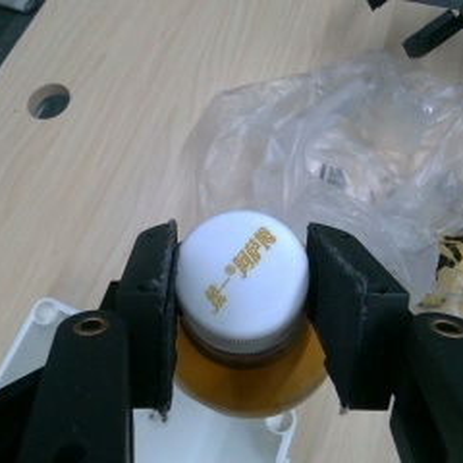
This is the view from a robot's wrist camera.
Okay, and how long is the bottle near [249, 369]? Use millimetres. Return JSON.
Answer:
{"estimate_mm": 50}
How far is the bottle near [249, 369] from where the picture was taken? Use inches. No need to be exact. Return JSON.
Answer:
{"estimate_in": 4}
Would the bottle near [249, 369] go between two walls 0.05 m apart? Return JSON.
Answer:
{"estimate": true}
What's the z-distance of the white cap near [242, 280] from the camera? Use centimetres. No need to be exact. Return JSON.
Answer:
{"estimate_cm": 9}
